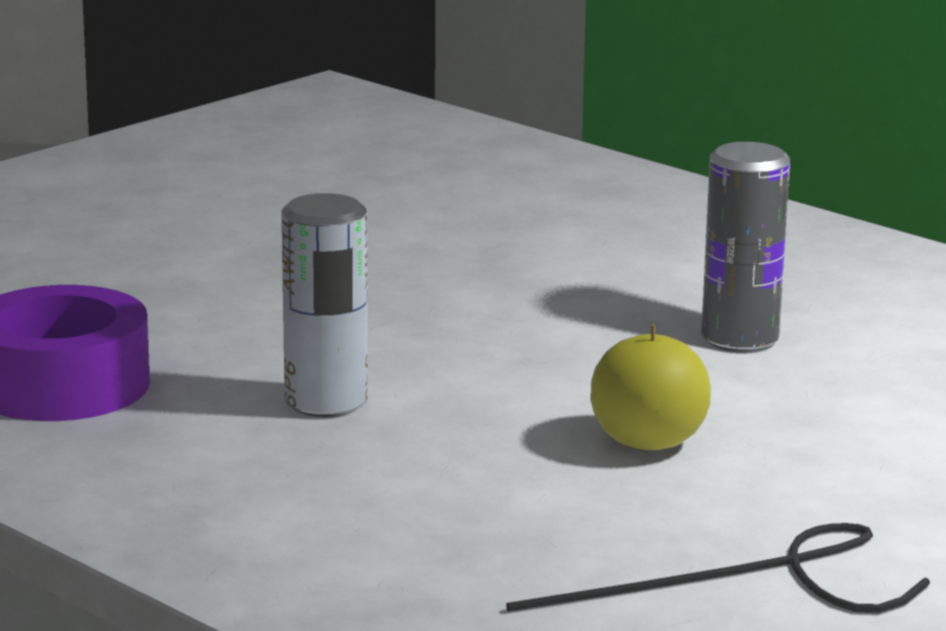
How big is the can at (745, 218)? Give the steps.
Real span ≈ 14.1 cm
Edge pixels: (738, 351), (750, 142)
Apparent span = √((750 - 738)² + (351 - 142)²) = 209 px
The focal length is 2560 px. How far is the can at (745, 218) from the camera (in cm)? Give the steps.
Distance = focal length · real span / apparent span = 2560 · 14.1 / 209 = 172.7 cm
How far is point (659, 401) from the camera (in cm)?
153.5
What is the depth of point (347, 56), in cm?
432.3
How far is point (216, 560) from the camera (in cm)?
143.0
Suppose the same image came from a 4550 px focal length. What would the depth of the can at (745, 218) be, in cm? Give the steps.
Distance = focal length · real span / apparent span = 4550 · 14.1 / 209 = 307.0 cm
